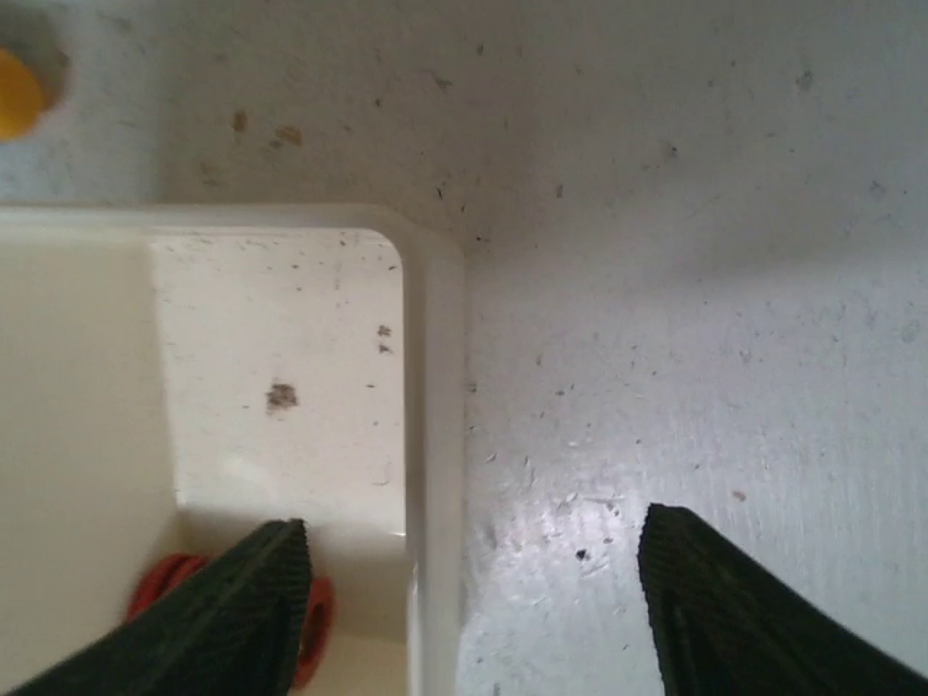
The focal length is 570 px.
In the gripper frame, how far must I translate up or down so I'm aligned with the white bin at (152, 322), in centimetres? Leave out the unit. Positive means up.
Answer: 0.5
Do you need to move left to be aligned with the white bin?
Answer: Yes
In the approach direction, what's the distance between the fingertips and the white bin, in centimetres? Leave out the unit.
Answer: 7.7
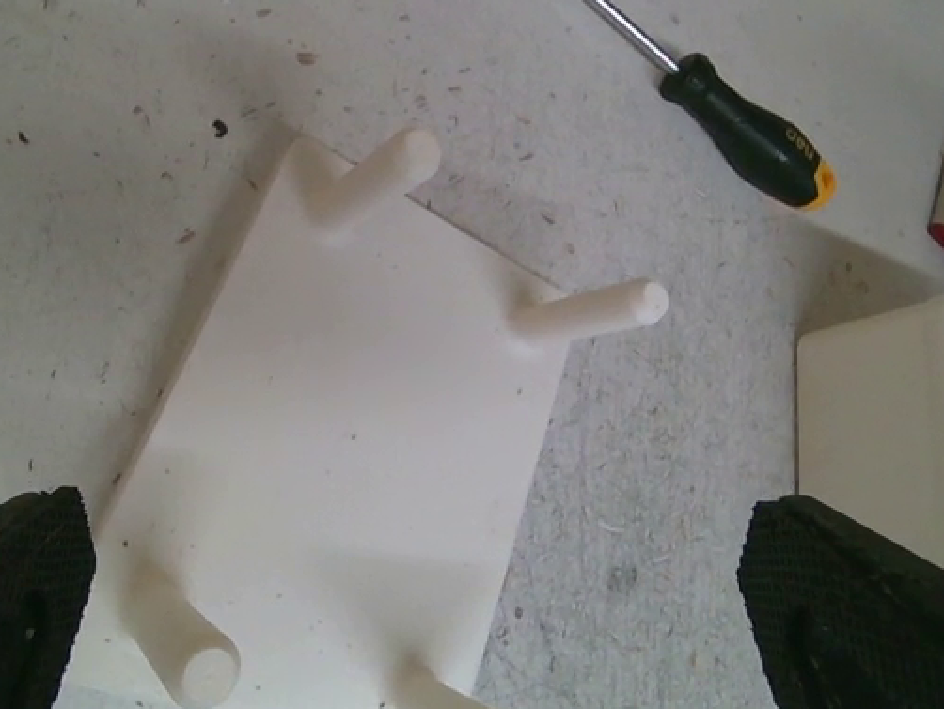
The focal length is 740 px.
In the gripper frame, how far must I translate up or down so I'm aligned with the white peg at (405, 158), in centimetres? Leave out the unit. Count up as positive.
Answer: 2.0
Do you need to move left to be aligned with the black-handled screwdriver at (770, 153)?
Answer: No
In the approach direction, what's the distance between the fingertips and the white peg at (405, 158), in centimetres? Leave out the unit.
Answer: 10.7
